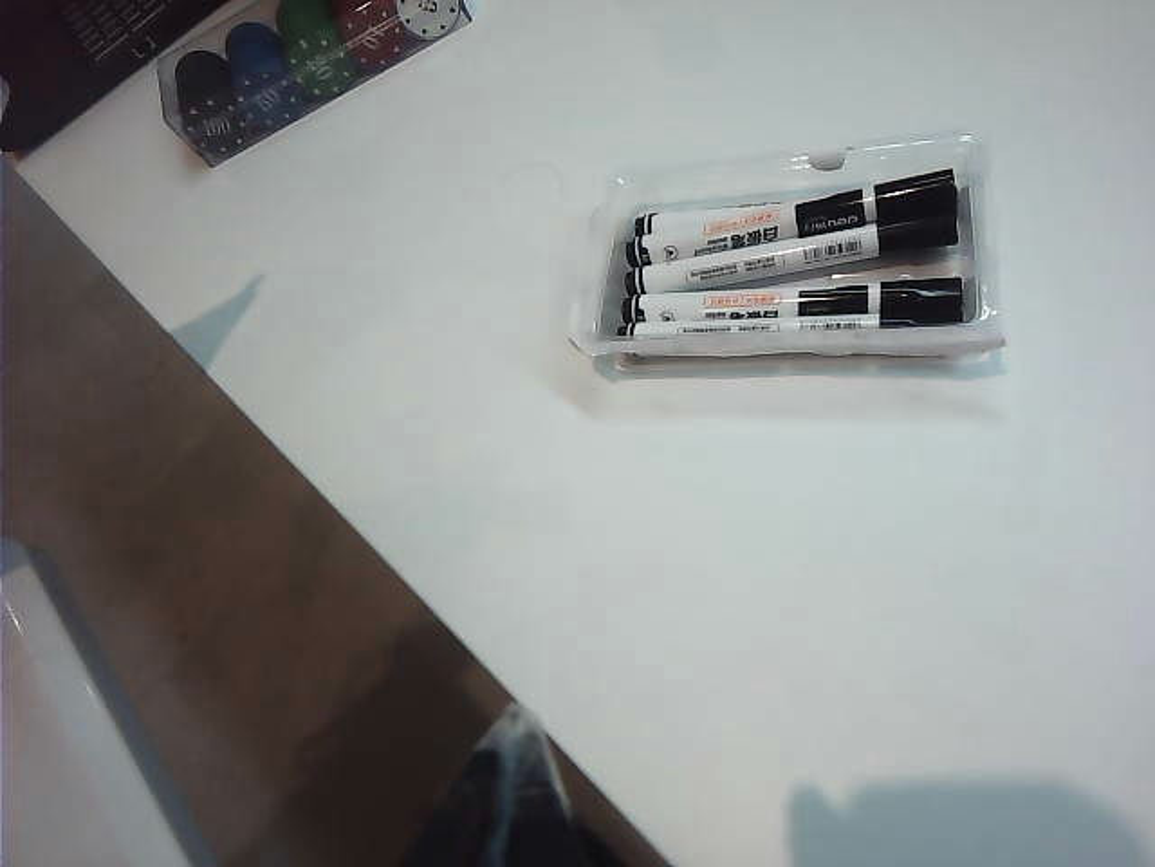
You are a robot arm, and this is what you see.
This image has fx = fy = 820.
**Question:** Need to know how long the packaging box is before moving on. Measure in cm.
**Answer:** ~17.4cm

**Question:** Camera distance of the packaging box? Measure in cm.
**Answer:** ~37.2cm

